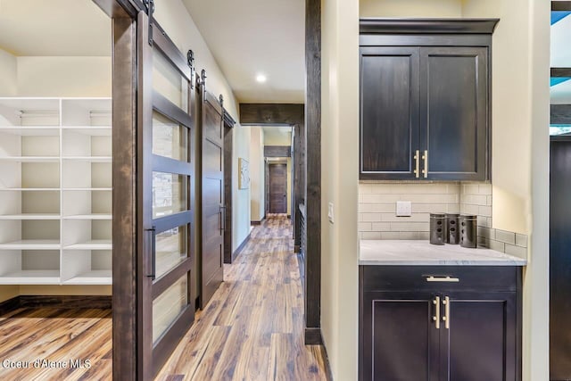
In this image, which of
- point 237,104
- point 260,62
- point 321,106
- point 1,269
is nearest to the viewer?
point 321,106

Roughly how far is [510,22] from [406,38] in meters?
0.57

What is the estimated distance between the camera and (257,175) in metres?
9.58

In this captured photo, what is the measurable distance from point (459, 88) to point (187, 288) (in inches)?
107

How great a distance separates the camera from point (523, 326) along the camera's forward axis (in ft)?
5.03

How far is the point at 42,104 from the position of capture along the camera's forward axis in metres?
2.84

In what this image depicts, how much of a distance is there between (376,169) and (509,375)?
4.46ft

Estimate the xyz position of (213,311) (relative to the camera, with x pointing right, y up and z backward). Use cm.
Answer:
(-76, -128, -293)

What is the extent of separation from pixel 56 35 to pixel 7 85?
2.97 feet

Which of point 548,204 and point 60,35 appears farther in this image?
point 60,35

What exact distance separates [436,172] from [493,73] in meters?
0.71

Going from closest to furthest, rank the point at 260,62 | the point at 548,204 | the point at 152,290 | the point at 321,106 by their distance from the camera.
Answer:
the point at 548,204 → the point at 152,290 → the point at 321,106 → the point at 260,62

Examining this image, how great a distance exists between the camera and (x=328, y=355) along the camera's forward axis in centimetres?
193

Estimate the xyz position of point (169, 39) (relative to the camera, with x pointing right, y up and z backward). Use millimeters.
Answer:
(-872, 1138, -2094)

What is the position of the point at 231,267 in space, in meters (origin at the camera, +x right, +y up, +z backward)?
(-0.90, -1.27, -4.61)

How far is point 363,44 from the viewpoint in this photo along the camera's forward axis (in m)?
1.74

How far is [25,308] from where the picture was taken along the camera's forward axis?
304 centimetres

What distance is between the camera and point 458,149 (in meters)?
1.80

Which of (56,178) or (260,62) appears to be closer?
(56,178)

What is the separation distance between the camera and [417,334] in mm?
1535

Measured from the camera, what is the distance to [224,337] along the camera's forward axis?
2412 millimetres

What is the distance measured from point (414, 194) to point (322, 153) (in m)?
0.76
